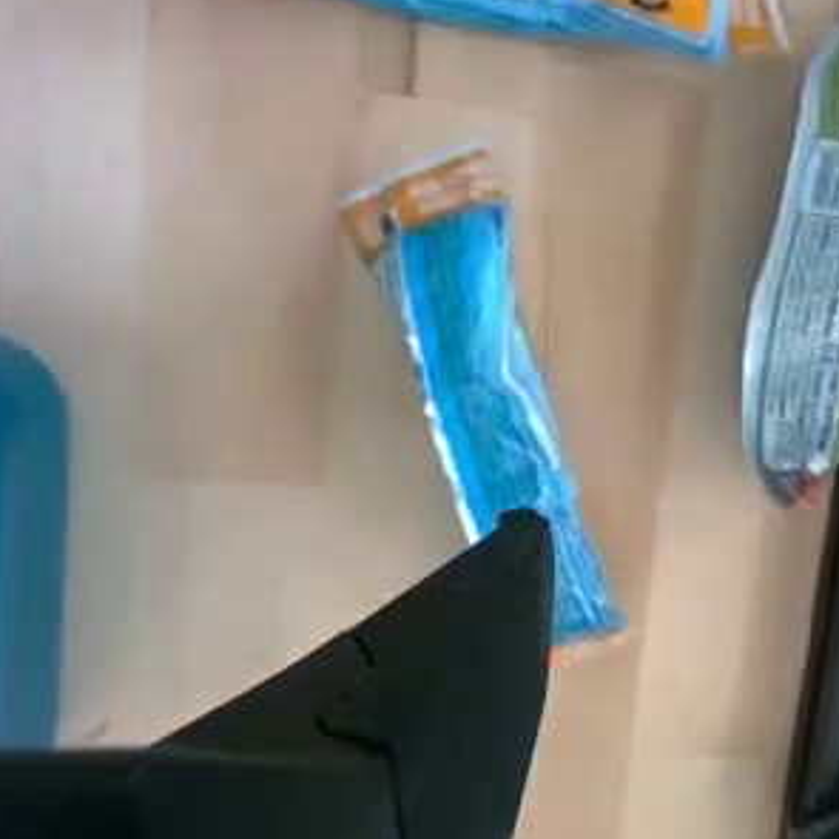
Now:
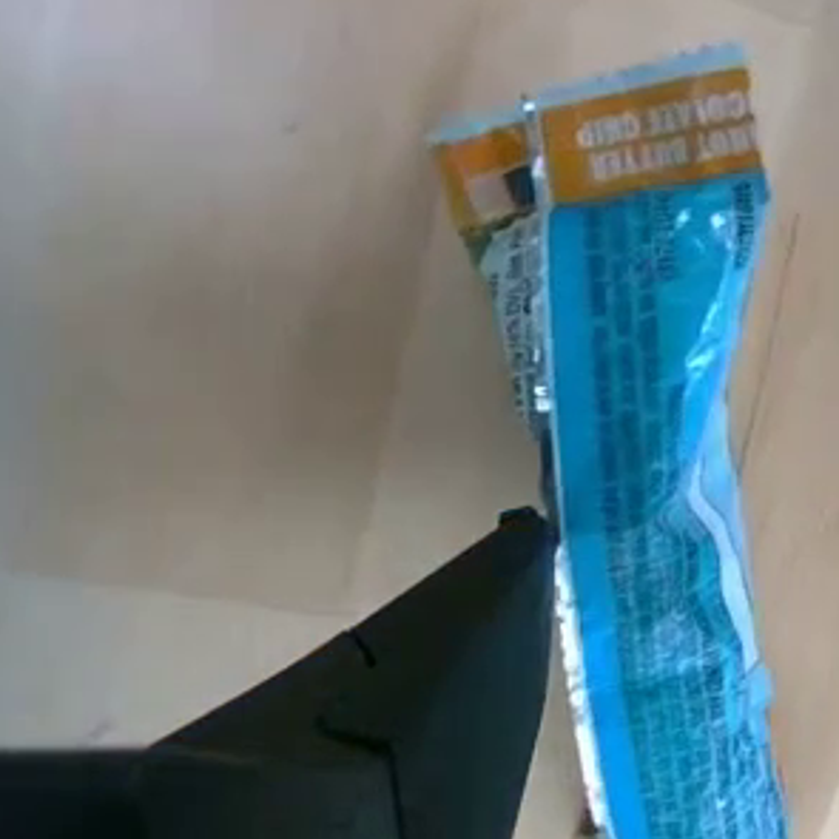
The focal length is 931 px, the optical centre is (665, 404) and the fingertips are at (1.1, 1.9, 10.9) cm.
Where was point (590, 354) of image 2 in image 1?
[427, 299]
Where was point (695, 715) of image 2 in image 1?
[525, 495]
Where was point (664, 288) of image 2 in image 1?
[460, 262]
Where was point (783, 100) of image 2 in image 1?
[525, 158]
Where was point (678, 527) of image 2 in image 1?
[495, 388]
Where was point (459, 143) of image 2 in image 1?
[352, 208]
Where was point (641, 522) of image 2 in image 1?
[472, 382]
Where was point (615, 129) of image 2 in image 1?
[428, 187]
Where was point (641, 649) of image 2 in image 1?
[487, 460]
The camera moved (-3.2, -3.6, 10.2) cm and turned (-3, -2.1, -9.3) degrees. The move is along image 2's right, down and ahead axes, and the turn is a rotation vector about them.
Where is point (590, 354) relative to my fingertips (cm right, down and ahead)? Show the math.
In image 1: (427, 299)
Lens distortion: small
With the camera's turn undone = (427, 299) rotated by (3, 2.1, 9.3) degrees = (485, 216)
Shift in y = 216 − 354 = -138 px
Pixels from centre = 216 − 404 = -188 px
Depth = (focal length × move down − pixels from centre × move ahead) / shift = (931 × (-3.6) − (-188) × 10.2) / (-138) = (-3351.6 − (-1917.6)) / (-138) = -1434 / (-138) = 10.4 cm
Right of the camera = (x − centre x) × depth / focal length = (590 − 665) × 10.4 / 931 = -0.8 cm
Down from the camera = (y − centre y) × depth / focal length = (354 − 404) × 10.4 / 931 = -0.6 cm
Offset = (right, down, depth) − fingertips = (-0.8, -0.6, 10.4) − (1.1, 1.9, 10.9) = (-1.9, -2.5, -0.5) cm
Between the fingers? no
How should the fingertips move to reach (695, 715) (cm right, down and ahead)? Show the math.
In image 1: (525, 495)
Lens distortion: small
With the camera's turn undone = (525, 495) rotated by (3, 2.1, 9.3) degrees = (551, 425)
Shift in y = 425 − 715 = -290 px
Pixels from centre = 425 − 404 = 21 px
Depth = (focal length × move down − pixels from centre × move ahead) / shift = (931 × (-3.6) − 21 × 10.2) / (-290) = (-3351.6 − 214.2) / (-290) = -3565.8 / (-290) = 12.3 cm
Right of the camera = (x − centre x) × depth / focal length = (695 − 665) × 12.3 / 931 = 0.4 cm
Down from the camera = (y − centre y) × depth / focal length = (715 − 404) × 12.3 / 931 = 4.1 cm
Offset = (right, down, depth) − fingertips = (0.4, 4.1, 12.3) − (1.1, 1.9, 10.9) = (-0.7, 2.2, 1.4) cm
Between the fingers? no
